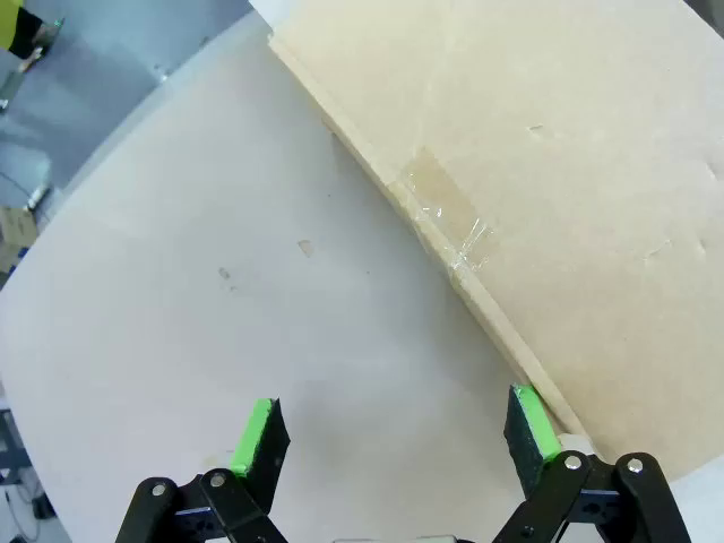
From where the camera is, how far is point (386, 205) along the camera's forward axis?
252 millimetres

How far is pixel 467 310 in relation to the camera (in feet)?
0.772

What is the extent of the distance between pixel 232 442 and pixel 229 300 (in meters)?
0.097

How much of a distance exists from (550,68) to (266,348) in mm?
219

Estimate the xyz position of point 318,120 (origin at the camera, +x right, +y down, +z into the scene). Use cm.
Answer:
(-3.0, -10.9, 26.9)

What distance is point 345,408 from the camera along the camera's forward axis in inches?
9.46

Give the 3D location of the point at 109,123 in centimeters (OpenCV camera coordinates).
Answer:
(-105.3, -64.1, 140.0)

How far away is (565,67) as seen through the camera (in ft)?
0.360

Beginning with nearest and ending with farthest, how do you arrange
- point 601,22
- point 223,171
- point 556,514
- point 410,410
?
point 556,514 → point 601,22 → point 410,410 → point 223,171

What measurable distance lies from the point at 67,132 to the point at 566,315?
2.058 m

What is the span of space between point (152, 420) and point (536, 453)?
0.269 m

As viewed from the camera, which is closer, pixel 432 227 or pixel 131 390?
pixel 432 227

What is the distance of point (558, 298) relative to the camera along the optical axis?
0.122 metres

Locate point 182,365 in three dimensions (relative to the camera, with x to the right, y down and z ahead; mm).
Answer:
(-126, 62, 265)

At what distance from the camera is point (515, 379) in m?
0.225

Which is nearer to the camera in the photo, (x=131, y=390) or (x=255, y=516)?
(x=255, y=516)

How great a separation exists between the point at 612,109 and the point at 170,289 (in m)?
0.282

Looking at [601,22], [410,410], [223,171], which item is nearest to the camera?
[601,22]

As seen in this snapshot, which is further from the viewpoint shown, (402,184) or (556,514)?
(402,184)

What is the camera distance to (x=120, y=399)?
272 mm

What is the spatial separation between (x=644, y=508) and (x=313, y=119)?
0.911ft

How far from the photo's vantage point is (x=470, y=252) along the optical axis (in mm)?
134

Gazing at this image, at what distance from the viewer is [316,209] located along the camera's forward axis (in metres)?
0.260
